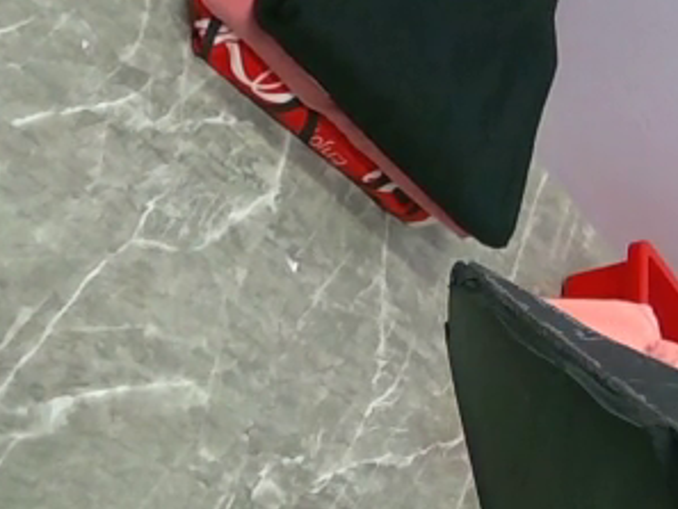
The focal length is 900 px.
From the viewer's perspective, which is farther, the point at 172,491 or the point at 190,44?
the point at 190,44

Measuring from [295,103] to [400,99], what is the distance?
66 millimetres

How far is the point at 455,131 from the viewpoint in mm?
540

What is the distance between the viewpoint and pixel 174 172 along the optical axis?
469 mm

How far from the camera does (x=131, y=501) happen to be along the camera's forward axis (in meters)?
0.407

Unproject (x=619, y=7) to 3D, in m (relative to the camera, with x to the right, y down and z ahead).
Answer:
(0.212, -0.188, 0.694)

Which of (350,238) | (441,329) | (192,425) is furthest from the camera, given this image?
(441,329)

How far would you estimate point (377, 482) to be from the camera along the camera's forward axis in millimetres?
555

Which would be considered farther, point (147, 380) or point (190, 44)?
point (190, 44)

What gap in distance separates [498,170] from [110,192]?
0.260 meters

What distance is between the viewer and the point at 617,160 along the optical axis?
831 mm

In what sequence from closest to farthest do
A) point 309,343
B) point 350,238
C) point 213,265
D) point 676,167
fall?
point 213,265
point 309,343
point 350,238
point 676,167

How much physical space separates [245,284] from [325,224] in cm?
8.9

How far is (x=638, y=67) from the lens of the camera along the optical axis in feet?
2.426

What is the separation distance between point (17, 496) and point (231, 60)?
262 millimetres

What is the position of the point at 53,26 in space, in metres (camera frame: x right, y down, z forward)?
(-0.140, -0.112, 0.420)

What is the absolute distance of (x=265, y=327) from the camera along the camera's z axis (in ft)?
1.649

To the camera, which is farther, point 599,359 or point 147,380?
point 147,380

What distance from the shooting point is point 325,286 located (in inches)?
21.75

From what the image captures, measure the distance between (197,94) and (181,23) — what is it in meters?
0.042

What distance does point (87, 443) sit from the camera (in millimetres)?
394

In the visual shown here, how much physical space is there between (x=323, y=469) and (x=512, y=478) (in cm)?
40.9

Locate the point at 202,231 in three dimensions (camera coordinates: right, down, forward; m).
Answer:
(-0.074, -0.012, 0.476)
